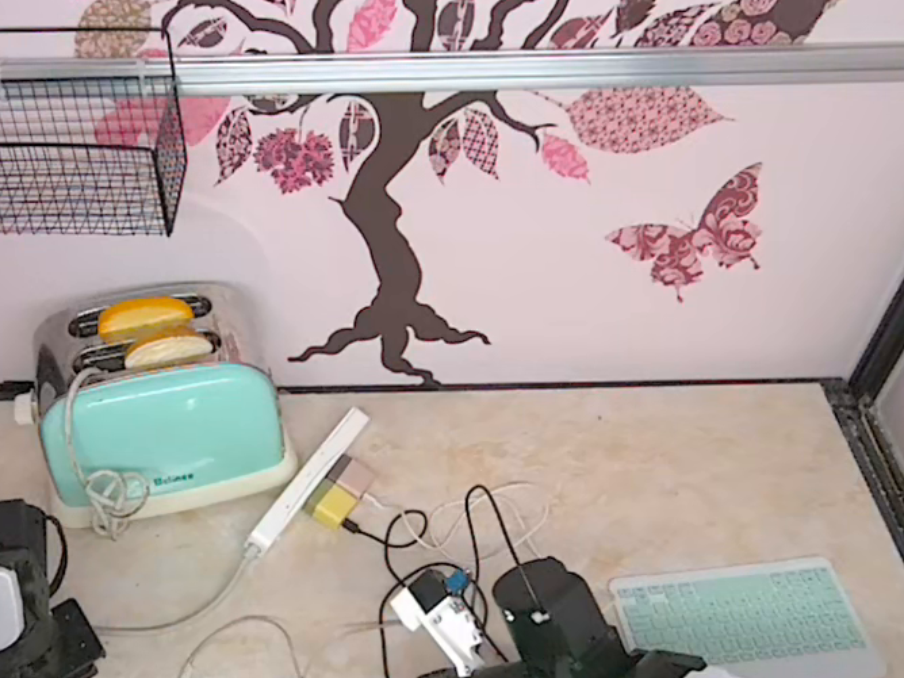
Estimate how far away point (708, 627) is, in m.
1.013
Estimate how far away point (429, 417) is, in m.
1.231
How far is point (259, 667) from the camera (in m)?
0.998
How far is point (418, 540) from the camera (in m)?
1.070
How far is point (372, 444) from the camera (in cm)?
117.2
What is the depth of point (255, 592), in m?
1.047
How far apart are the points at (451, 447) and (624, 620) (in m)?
0.294
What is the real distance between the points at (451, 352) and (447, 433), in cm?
11.1
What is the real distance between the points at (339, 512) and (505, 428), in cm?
25.2
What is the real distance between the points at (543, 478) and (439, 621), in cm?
39.6
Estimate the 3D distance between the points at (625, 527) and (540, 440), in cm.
15.5
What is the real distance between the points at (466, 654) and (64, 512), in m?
0.521
